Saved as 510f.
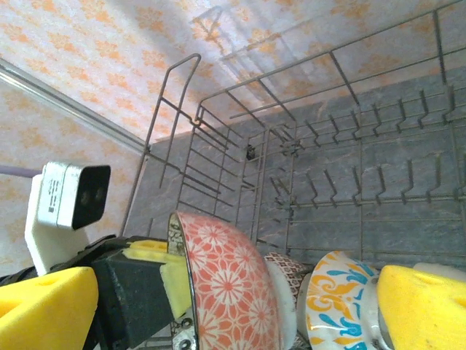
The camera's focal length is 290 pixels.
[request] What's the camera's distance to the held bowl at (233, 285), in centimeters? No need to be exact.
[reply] 16 cm
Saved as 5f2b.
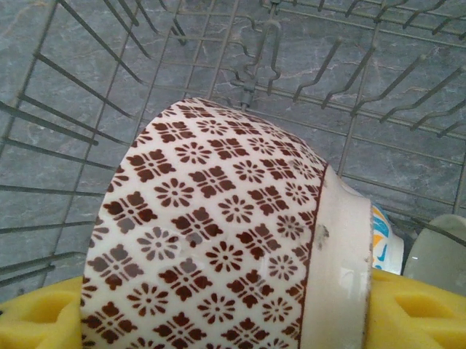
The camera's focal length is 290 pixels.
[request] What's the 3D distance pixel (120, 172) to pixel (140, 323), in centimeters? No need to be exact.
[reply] 3 cm
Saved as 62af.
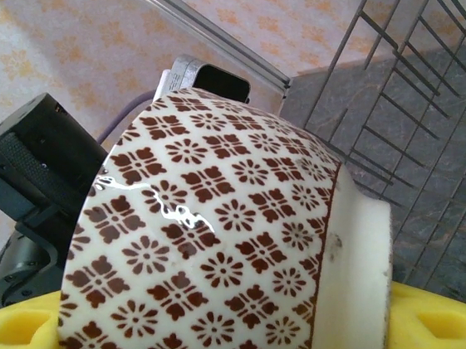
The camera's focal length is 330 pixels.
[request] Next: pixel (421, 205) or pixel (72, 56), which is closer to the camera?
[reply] pixel (421, 205)
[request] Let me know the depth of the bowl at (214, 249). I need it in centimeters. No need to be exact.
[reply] 6 cm
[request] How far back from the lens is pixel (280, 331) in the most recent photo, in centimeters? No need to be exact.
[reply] 7 cm
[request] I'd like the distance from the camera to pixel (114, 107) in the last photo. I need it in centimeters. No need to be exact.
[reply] 69 cm
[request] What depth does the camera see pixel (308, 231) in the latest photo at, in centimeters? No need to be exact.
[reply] 7 cm
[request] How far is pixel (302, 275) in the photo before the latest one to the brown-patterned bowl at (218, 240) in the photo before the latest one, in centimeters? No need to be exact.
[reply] 2 cm
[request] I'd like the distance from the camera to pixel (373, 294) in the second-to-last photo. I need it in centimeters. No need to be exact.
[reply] 7 cm
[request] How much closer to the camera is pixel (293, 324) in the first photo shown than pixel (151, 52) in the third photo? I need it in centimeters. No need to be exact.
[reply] 40 cm
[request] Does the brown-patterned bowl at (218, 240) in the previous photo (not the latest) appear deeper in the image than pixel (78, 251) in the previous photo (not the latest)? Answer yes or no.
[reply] no
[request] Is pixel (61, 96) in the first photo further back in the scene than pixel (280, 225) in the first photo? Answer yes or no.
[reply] yes
